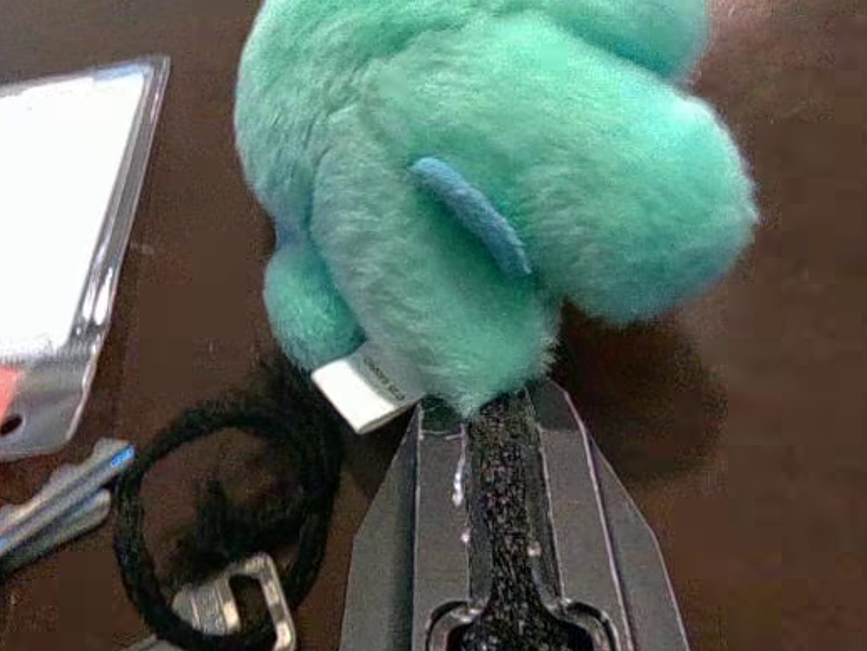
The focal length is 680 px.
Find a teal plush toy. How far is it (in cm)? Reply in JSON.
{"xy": [476, 148], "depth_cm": 8.7}
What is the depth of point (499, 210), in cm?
8.7
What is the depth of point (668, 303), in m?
0.085
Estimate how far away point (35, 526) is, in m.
0.126
